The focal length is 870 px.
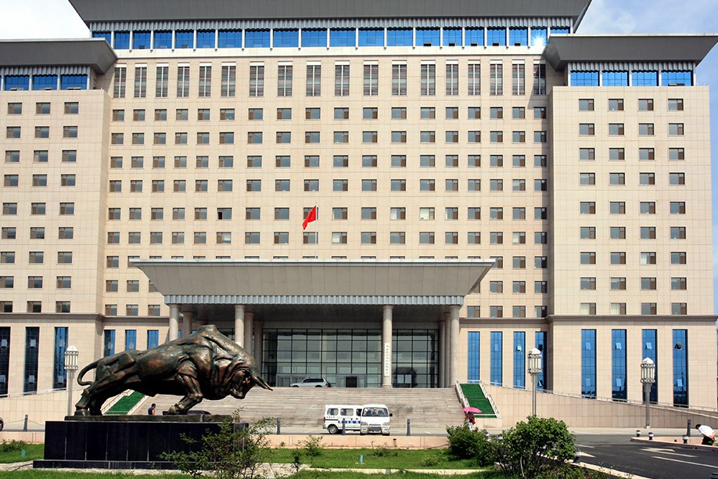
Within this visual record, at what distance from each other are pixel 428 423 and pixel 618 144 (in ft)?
96.5

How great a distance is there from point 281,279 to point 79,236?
18.6 metres

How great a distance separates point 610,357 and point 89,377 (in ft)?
121

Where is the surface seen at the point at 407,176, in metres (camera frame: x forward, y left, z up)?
(67.85, -3.77, 4.93)

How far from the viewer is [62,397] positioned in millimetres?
56127

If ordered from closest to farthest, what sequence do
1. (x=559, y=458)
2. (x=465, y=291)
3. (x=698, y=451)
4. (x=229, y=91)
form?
1. (x=559, y=458)
2. (x=698, y=451)
3. (x=465, y=291)
4. (x=229, y=91)

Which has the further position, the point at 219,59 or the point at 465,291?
the point at 219,59

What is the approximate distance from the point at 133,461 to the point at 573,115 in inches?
1926

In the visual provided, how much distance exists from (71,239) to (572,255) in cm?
3814

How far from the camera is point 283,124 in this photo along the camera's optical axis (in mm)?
68603

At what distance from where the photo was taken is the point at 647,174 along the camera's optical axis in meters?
65.8

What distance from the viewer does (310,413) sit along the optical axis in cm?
4954

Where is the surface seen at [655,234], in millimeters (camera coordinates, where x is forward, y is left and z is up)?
(65391, -22275, 388)

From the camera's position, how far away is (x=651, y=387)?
64178 mm

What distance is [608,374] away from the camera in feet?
211

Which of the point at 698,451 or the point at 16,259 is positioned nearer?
the point at 698,451

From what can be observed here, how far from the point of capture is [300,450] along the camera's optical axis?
30798 mm

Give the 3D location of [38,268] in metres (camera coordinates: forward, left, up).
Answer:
(66.68, 24.61, -2.19)

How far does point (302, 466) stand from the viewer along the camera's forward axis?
84.4ft

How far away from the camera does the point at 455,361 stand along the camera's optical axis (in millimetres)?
59352

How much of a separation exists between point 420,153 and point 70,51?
28.3 meters

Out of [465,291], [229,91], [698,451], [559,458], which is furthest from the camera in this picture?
[229,91]

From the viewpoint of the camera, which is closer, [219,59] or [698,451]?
[698,451]
